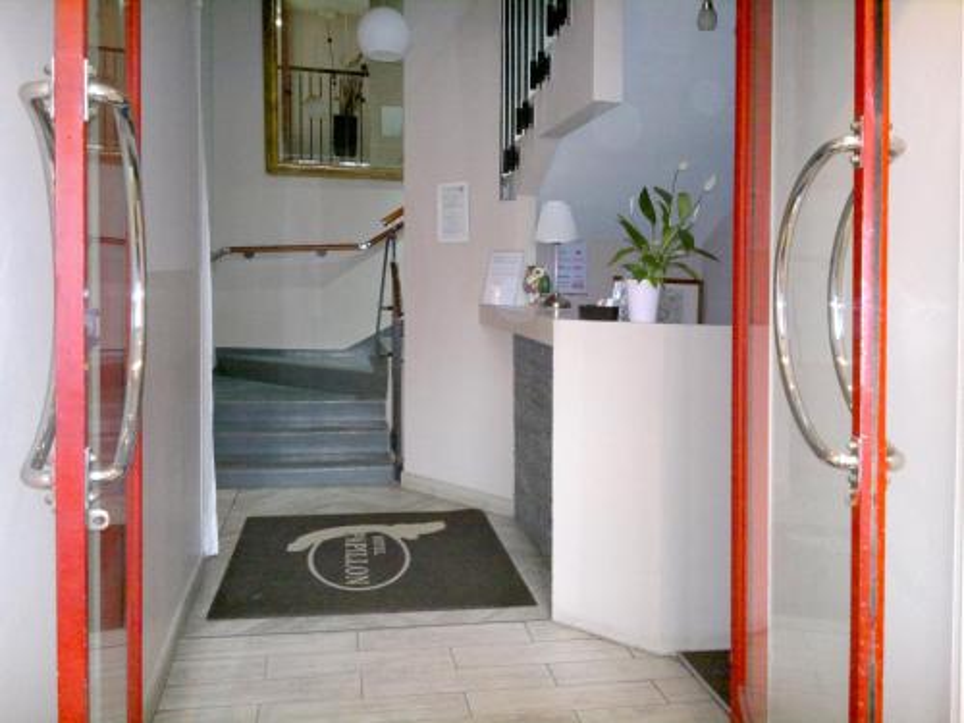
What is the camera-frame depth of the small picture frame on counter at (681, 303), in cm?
514.1
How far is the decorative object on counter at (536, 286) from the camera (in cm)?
411.5
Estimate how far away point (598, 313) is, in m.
3.320
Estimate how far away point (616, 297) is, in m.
3.234
